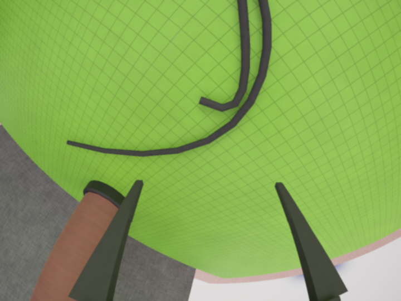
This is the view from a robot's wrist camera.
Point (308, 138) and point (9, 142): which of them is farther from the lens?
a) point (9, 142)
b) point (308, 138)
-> a) point (9, 142)
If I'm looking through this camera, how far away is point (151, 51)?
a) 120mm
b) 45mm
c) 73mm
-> a) 120mm
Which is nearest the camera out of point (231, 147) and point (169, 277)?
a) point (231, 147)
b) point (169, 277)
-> a) point (231, 147)
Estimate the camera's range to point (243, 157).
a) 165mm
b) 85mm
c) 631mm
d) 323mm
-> a) 165mm
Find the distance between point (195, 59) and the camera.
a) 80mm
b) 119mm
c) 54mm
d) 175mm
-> b) 119mm
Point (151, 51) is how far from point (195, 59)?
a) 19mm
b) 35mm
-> b) 35mm
